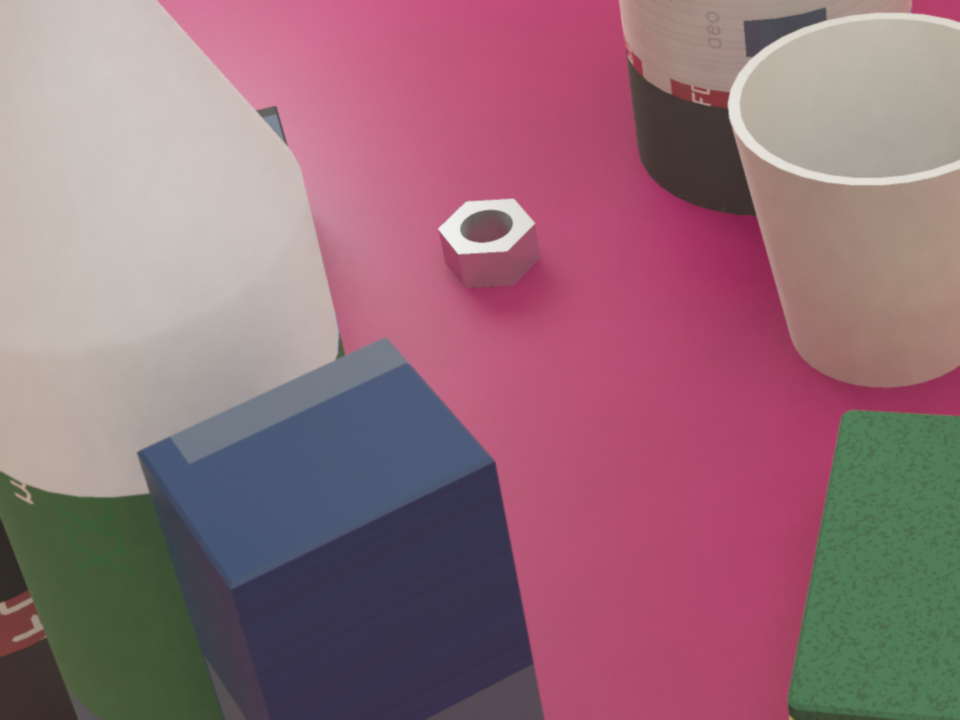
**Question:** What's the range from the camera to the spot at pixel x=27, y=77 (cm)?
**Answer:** Looks like 40.4 centimetres.

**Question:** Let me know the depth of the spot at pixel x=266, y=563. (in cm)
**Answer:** It's 36.9 centimetres away.

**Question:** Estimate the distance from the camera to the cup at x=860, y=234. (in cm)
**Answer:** That's 61.0 centimetres.

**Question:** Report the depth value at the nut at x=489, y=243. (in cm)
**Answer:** I'd say 70.8 centimetres.

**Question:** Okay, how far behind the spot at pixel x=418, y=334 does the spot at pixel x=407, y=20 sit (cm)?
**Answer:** About 13.3 centimetres further away.

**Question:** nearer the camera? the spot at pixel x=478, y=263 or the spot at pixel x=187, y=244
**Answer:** That's the spot at pixel x=187, y=244.

